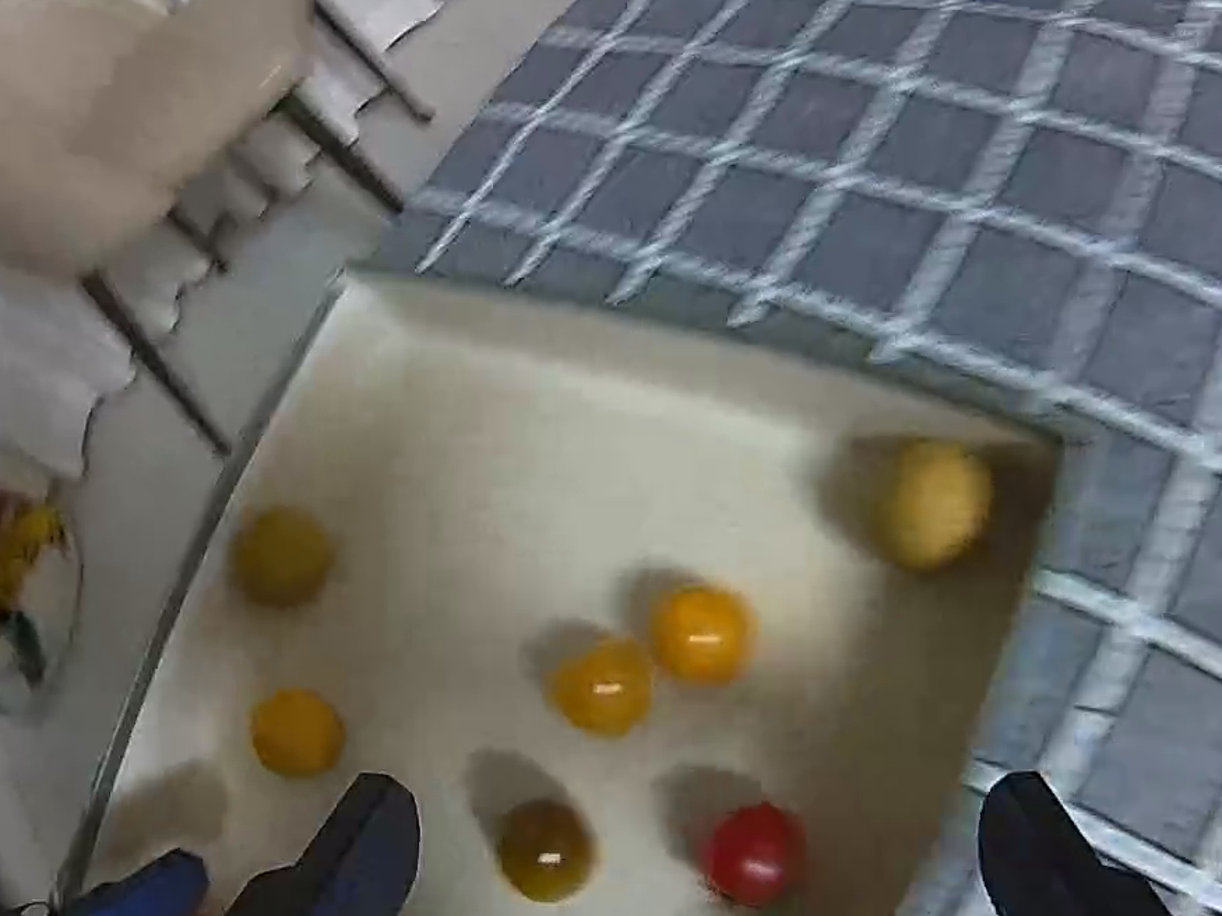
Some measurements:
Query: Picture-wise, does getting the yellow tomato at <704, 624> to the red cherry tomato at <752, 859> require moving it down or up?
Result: down
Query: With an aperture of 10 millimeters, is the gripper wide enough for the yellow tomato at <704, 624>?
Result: no
